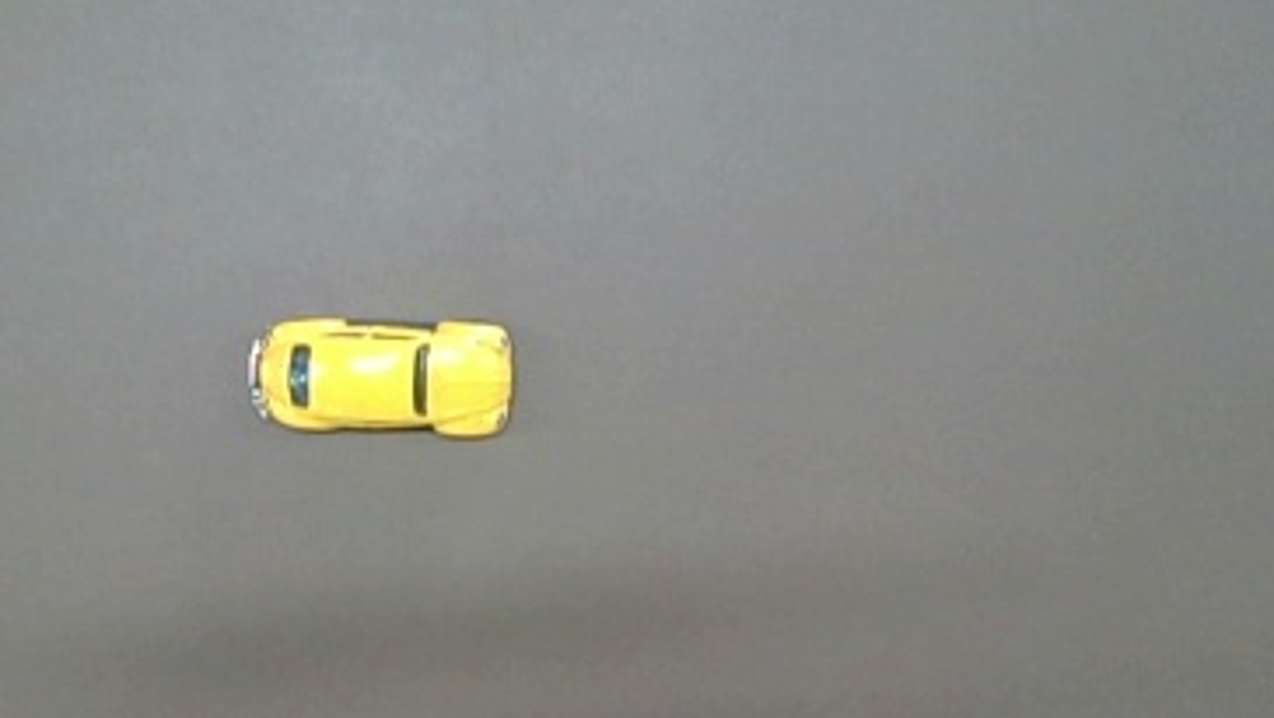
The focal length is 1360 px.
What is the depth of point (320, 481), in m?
0.595
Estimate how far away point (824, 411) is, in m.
0.592
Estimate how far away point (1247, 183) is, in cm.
58.0
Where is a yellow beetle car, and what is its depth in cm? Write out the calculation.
Pixel: (320, 373)
Opposite edges: (250, 378), (512, 378)
Span in the image = 512 − 250 = 262 px
Real span ≈ 11.0 cm
Depth = focal length × real span / span in the image = 1360 × 11.0 / 262 = 57.1 cm
